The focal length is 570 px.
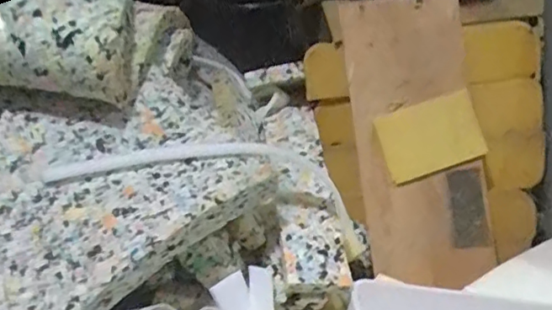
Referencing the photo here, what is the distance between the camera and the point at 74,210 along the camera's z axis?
33.27 inches

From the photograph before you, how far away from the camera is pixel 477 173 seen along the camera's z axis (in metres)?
1.17

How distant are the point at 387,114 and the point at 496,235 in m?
0.35

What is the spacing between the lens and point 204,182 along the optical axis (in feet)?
2.92

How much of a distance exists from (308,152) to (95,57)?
0.48 m

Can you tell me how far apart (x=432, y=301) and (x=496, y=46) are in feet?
1.88

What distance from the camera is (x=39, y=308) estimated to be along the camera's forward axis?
740mm

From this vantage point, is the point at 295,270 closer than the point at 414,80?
Yes

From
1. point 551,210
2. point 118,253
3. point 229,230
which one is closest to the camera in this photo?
point 118,253

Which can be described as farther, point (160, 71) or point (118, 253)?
point (160, 71)

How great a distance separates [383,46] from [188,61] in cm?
50.0

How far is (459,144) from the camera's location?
119.4 cm

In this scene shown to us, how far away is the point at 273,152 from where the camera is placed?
42.81 inches

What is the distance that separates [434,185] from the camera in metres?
1.16

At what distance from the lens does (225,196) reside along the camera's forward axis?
0.86 meters

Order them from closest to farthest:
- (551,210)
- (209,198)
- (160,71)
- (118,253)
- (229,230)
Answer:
(118,253) → (209,198) → (229,230) → (160,71) → (551,210)

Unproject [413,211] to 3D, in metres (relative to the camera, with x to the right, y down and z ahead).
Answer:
(0.275, 0.114, 1.137)

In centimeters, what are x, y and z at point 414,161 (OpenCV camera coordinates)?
(28.5, 1.3, 117.0)

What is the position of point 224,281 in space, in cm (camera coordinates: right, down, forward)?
(-8.3, 20.2, 90.7)

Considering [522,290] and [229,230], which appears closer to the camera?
[229,230]

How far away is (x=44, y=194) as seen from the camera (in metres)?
0.86

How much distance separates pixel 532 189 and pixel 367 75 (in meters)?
0.45

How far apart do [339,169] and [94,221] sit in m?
0.64
